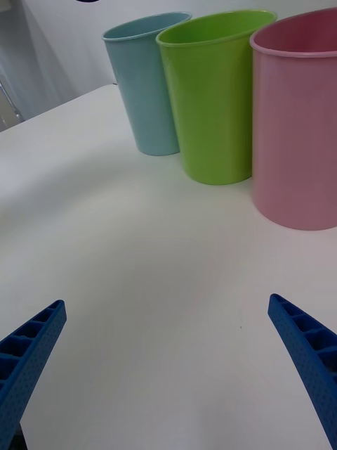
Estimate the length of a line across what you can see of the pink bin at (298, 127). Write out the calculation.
True size: about 28.1 cm
Opposite edges: (293, 16), (293, 228)
Size in the image = 228 - 16 = 212 px
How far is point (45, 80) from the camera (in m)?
1.451
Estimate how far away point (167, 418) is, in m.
0.253
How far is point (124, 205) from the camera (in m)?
0.493
